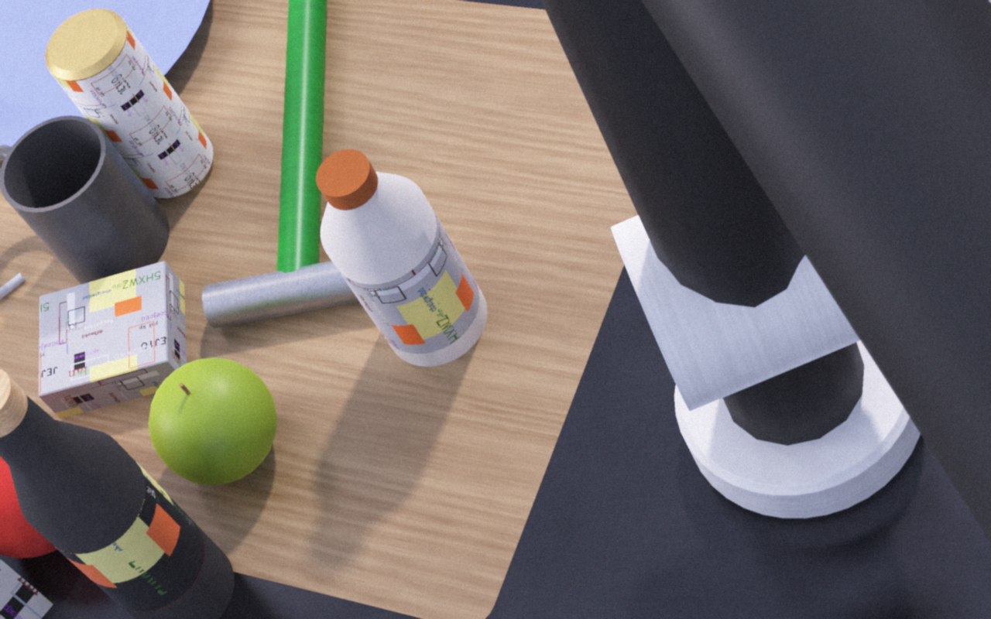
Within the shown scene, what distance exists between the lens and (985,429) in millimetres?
505

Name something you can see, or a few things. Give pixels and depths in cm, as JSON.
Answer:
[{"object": "box", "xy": [111, 339], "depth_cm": 127.6}]

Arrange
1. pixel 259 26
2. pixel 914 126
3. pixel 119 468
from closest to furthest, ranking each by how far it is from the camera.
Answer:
pixel 914 126 → pixel 119 468 → pixel 259 26

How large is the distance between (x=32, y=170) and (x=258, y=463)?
0.25m

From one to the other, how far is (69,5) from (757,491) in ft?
2.12

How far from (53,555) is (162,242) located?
0.21 m

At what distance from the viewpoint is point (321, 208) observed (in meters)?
1.32

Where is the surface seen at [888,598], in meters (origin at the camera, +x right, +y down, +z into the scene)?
(0.197, 0.145, 1.075)

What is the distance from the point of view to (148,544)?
3.648 feet

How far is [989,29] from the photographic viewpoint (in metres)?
0.53

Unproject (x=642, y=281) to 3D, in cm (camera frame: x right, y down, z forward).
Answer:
(6.8, -1.3, 98.9)

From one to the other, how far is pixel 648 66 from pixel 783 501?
1.089ft

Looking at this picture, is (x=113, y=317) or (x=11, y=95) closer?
(x=113, y=317)

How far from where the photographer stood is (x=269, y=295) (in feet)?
4.14

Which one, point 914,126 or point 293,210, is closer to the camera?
point 914,126

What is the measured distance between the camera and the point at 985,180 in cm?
50.9

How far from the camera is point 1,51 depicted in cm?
147.0

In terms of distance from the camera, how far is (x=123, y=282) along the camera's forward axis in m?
1.30
